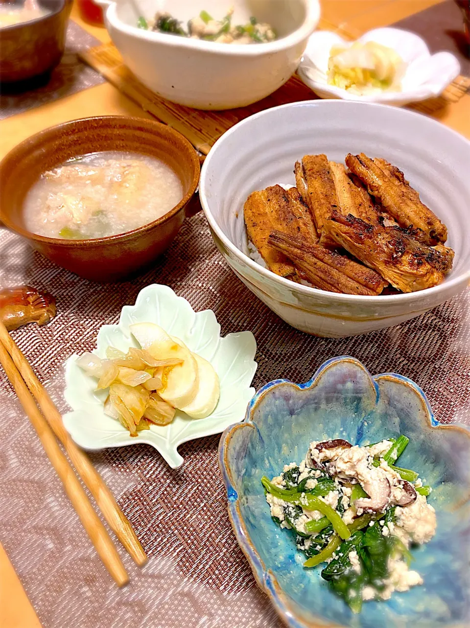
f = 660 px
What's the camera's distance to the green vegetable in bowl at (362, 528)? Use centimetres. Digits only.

31

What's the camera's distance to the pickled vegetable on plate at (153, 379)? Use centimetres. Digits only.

35

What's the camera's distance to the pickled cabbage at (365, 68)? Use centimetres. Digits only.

52

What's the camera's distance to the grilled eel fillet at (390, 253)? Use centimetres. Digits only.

35

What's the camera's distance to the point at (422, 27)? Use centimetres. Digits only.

64

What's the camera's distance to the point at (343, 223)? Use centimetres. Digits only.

36

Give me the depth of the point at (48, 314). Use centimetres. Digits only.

41

